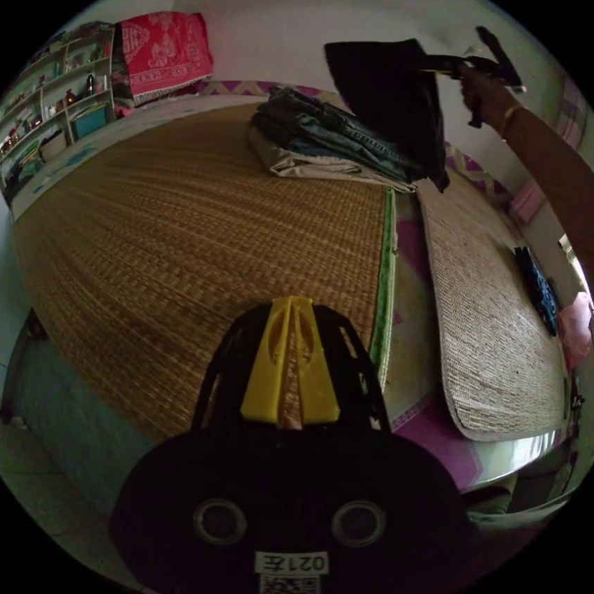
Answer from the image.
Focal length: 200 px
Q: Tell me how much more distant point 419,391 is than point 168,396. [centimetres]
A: 6.8 cm behind.
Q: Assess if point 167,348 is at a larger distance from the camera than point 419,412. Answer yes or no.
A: No.
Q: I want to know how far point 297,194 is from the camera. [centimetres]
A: Its depth is about 35.1 cm.
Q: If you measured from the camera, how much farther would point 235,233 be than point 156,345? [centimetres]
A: Approximately 9.9 cm.
